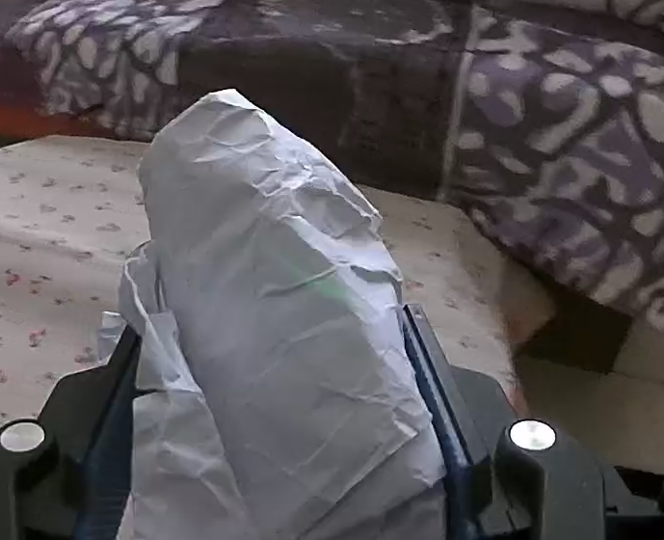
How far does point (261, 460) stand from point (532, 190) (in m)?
0.416

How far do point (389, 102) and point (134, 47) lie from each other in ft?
0.923

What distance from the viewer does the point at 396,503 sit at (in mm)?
82

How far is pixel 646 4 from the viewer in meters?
0.450

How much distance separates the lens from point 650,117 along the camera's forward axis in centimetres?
39.9

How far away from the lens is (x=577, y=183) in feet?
1.408

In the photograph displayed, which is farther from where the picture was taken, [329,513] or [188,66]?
[188,66]

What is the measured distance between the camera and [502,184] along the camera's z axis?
1.516 ft

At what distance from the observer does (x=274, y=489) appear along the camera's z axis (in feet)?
0.266

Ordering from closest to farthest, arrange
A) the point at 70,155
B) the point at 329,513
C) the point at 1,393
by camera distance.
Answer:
the point at 329,513, the point at 1,393, the point at 70,155

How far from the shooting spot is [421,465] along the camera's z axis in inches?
3.32

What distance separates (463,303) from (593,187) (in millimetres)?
146

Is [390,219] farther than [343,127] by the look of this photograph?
No

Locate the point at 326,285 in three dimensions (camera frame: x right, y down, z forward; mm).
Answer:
(-1, 3, 99)

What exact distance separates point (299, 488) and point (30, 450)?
0.123ft

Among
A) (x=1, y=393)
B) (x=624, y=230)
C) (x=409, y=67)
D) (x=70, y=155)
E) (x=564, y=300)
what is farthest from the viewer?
(x=564, y=300)

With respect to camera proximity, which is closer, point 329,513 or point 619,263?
point 329,513

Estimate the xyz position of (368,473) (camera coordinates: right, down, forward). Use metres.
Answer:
(0.006, 0.030, 0.083)

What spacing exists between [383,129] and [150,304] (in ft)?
1.324

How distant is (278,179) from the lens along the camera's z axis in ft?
0.360

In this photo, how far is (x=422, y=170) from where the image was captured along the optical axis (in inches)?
18.96

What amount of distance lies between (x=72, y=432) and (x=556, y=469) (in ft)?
0.220

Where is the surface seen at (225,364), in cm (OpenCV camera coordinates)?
(-1.6, 1.5, 9.2)
